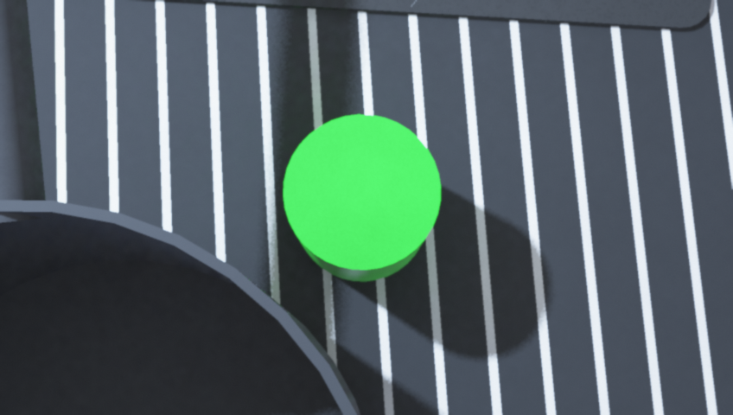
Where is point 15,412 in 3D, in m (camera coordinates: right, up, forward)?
(-0.132, -0.078, 0.330)

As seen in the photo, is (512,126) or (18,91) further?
(512,126)

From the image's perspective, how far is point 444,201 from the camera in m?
0.348

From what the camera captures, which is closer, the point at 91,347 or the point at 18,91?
the point at 18,91

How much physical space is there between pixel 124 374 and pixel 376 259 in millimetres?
116

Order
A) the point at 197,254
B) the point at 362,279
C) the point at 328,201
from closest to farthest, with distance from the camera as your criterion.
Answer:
the point at 197,254
the point at 328,201
the point at 362,279

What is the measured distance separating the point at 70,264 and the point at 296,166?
10.4 centimetres

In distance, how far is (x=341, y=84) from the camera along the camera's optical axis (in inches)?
13.96

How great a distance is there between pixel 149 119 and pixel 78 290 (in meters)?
0.073

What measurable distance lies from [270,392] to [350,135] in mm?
107

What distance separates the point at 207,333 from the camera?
0.335m

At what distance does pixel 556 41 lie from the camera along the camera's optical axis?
35.8 cm

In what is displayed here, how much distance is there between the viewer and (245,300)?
337 millimetres

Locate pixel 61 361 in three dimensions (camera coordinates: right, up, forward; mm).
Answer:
(-116, -59, 333)

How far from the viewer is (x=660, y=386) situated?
33.7 centimetres

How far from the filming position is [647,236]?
346mm

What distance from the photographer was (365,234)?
0.944 feet
